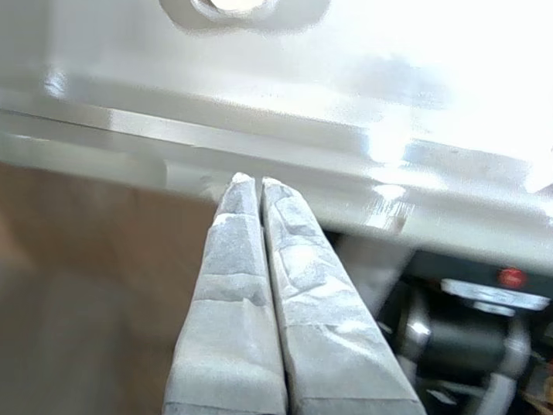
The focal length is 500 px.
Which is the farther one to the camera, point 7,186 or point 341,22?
point 7,186

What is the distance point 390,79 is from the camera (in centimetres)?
47.1

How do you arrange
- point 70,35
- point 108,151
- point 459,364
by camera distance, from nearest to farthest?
point 108,151
point 70,35
point 459,364

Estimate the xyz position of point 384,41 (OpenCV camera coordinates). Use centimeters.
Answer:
(9.2, -14.6, 46.0)

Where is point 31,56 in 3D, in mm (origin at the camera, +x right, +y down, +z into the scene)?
(-213, -132, 413)

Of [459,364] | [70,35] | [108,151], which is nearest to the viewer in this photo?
[108,151]

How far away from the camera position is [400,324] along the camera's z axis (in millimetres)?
773

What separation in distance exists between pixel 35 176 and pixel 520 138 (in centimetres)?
77.7

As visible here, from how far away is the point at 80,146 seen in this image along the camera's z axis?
0.283m

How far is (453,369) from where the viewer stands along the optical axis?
2.566ft

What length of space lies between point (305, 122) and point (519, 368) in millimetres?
553

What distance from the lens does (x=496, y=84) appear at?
1.554 ft

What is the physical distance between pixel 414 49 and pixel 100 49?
0.284m

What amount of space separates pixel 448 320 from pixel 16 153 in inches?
26.09

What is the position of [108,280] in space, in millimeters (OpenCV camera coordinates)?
(-333, 144, 951)

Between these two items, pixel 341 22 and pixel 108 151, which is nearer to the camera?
pixel 108 151

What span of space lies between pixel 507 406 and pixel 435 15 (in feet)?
2.041

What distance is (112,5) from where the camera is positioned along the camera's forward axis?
444mm

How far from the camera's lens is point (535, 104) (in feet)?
1.576

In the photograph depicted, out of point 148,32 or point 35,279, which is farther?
point 35,279

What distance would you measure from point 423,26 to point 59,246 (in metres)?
0.757

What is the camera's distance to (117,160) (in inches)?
11.22

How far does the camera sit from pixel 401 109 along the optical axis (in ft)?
1.573
